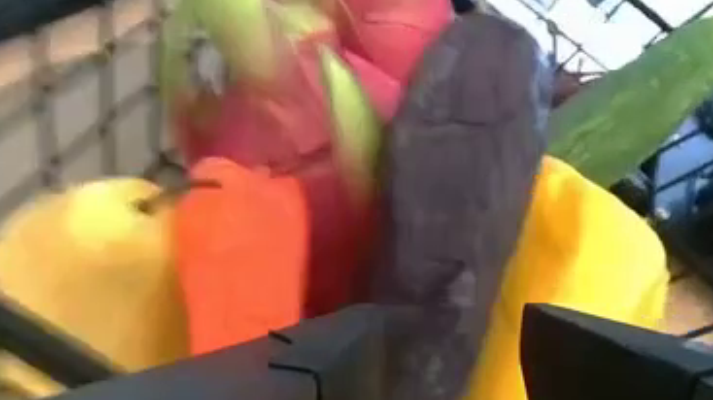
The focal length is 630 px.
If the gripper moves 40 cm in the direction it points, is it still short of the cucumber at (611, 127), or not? No.
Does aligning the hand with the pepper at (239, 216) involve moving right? No.
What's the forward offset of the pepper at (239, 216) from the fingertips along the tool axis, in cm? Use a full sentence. The forward offset of the pepper at (239, 216) from the gripper's fingertips along the gripper's axis is 5.3 cm.
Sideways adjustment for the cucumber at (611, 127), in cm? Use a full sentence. The TCP must translate sideways to align with the cucumber at (611, 127), by 7.7 cm right.
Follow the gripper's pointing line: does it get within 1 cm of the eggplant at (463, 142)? No.
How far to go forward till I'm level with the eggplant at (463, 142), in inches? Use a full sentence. The eggplant at (463, 142) lies ahead of the gripper tips, along the gripper axis, by 2.5 in.
